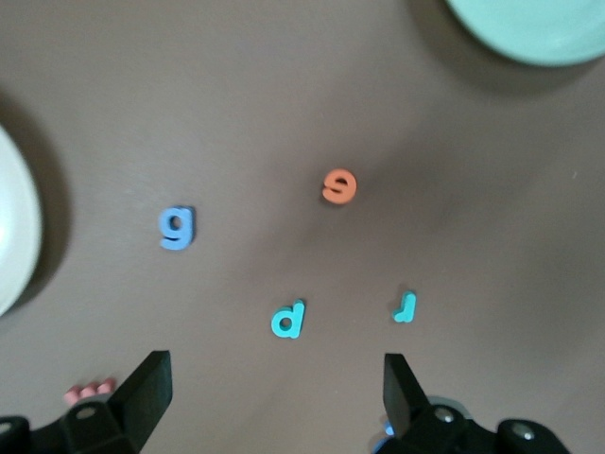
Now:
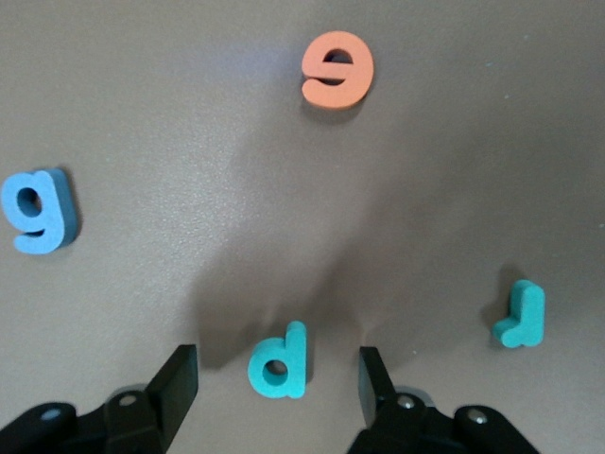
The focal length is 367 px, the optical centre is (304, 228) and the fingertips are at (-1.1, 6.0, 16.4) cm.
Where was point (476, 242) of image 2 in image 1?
[390, 271]
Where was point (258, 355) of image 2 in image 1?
[278, 314]
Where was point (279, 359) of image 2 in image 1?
[288, 317]
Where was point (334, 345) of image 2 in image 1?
[316, 313]
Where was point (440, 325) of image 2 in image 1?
[367, 309]
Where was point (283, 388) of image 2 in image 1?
[288, 332]
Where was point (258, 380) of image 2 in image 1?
[276, 327]
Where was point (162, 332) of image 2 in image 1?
[226, 296]
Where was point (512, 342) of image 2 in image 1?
[399, 319]
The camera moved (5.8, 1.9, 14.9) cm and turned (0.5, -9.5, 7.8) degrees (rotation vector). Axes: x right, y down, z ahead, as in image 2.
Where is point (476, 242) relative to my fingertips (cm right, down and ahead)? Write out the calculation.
Match in image 1: (390, 271)
Lens distortion: small, but the parallax is too slight for a reliable depth
Estimated depth ≈ 14.5 cm
Right of the camera = (x − centre x) × depth / focal length = (476 − 304) × 14.5 / 367 = 6.8 cm
Down from the camera = (y − centre y) × depth / focal length = (242 − 228) × 14.5 / 367 = 0.6 cm
Offset = (right, down, depth) − fingertips = (6.8, 0.6, 14.5) − (-1.1, 6.0, 16.4) = (7.9, -5.4, -1.9) cm
Between the fingers? no
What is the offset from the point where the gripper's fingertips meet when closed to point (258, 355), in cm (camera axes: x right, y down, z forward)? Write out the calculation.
Match in image 1: (278, 314)
Lens distortion: small
Corrected for the turn = (278, 314) rotated by (-0.5, 9.5, -7.8) degrees = (351, 316)
Parallax in x = 351 − 258 = 93 px
Pixels from centre = 351 − 304 = 47 px
Depth = (focal length × move right − pixels from centre × move ahead) / parallax = (367 × 5.8 − 47 × 14.9) / 93 = (2128.6 − 700.3) / 93 = 1428.3 / 93 = 15.4 cm
Right of the camera = (x − centre x) × depth / focal length = (258 − 304) × 15.4 / 367 = -1.9 cm
Down from the camera = (y − centre y) × depth / focal length = (355 − 228) × 15.4 / 367 = 5.3 cm
Offset = (right, down, depth) − fingertips = (-1.9, 5.3, 15.4) − (-1.1, 6.0, 16.4) = (-0.8, -0.7, -1.0) cm
Between the fingers? yes
